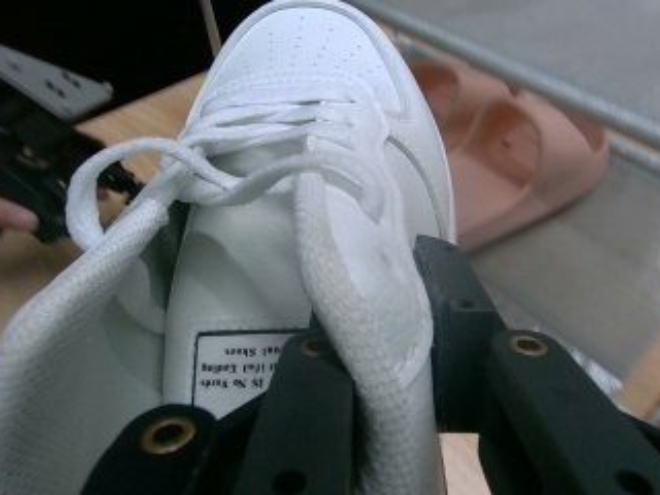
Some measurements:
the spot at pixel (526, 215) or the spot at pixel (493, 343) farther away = spot at pixel (526, 215)
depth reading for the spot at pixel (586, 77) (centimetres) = 20
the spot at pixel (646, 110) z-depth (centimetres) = 18
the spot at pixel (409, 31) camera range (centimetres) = 25
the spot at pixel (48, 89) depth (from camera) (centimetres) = 30
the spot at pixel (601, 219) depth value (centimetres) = 38
